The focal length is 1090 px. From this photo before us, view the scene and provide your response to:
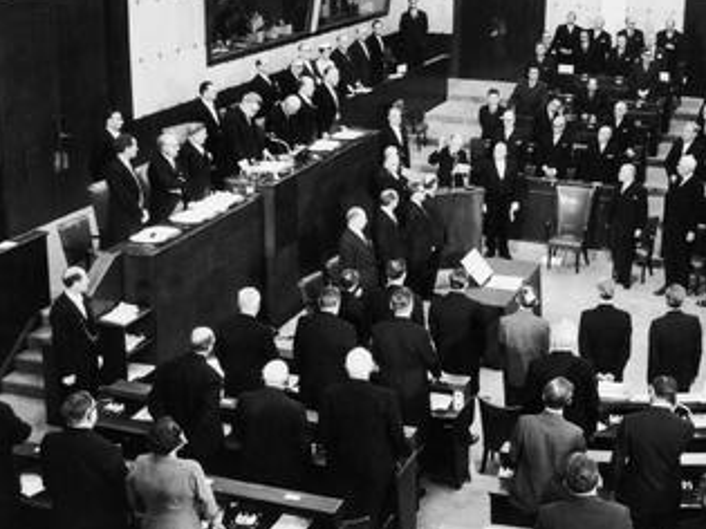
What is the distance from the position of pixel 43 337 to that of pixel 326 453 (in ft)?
12.7

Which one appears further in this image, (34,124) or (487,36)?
(487,36)

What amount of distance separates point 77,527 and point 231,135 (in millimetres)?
7530

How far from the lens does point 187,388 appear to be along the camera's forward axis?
7.48m

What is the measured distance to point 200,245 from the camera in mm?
10781

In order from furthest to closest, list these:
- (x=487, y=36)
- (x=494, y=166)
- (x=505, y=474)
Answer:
(x=487, y=36) > (x=494, y=166) > (x=505, y=474)

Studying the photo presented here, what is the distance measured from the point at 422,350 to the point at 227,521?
203cm

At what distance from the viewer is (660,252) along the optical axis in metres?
14.1

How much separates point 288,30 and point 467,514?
1142cm

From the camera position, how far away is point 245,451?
7382 millimetres

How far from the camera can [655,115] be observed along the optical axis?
17048 millimetres

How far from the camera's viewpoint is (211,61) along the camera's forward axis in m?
15.9

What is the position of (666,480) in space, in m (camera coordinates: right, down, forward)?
(1.95, 1.35, 6.70)

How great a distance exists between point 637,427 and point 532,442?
0.66 metres

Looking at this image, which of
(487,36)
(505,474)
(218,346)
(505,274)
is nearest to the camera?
(505,474)

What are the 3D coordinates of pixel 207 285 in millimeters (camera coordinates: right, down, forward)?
(-1402, 200, 11002)

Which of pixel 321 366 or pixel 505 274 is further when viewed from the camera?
pixel 505 274

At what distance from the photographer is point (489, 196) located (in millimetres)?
13872

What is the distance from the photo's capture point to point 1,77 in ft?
39.8

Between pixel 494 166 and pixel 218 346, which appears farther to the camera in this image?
pixel 494 166

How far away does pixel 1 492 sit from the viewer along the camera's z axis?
24.3ft

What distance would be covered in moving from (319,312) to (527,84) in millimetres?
9862

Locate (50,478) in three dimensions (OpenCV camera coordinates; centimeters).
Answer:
(-174, 124, 673)
